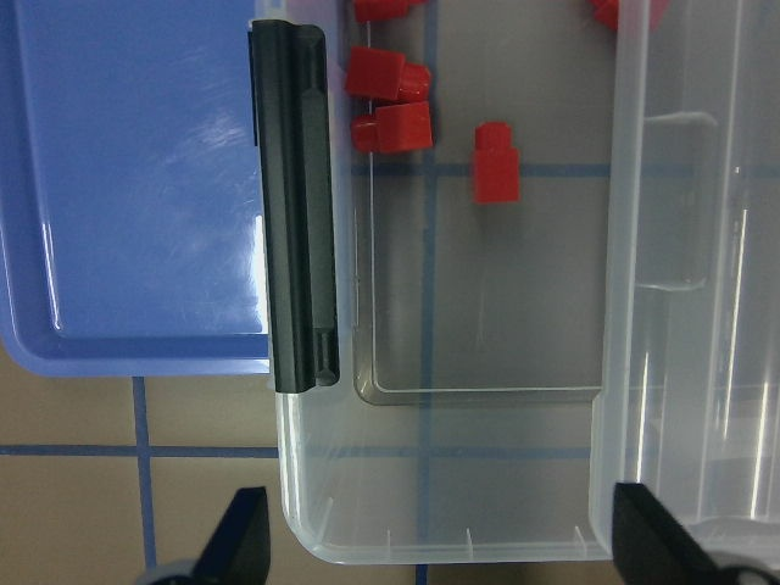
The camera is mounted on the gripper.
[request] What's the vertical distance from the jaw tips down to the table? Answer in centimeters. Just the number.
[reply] 30.0
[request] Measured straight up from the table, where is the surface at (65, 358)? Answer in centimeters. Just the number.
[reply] 2.4
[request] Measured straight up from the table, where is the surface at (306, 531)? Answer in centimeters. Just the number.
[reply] 17.0
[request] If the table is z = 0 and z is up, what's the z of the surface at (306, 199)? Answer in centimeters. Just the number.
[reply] 17.1
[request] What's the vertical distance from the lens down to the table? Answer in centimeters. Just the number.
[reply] 44.6
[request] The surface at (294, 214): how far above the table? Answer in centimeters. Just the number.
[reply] 17.5
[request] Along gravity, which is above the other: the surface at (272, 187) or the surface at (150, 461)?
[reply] surface at (272, 187)
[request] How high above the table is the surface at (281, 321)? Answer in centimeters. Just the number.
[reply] 17.6
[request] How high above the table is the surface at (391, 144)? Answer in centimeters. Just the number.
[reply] 3.8
